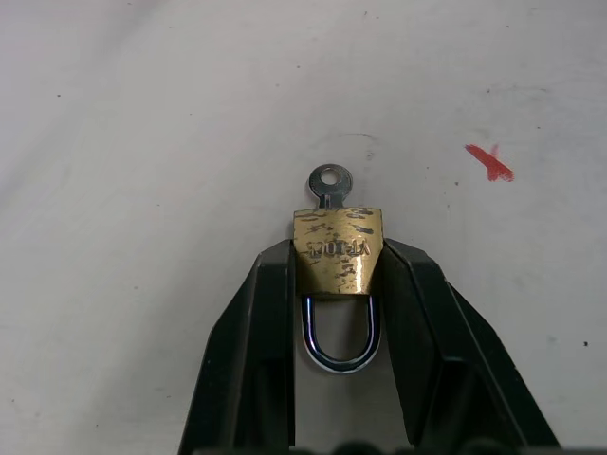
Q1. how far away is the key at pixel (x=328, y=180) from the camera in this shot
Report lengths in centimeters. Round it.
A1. 11 centimetres.

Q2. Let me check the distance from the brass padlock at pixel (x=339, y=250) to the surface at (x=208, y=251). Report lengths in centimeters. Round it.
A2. 4 centimetres.

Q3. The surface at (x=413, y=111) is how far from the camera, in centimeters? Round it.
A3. 12 centimetres.

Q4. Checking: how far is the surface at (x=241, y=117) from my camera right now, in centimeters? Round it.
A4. 13 centimetres.

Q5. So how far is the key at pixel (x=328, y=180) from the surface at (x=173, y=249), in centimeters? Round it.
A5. 5 centimetres.

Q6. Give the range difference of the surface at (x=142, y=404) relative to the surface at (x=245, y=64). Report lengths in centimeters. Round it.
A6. -5 centimetres.

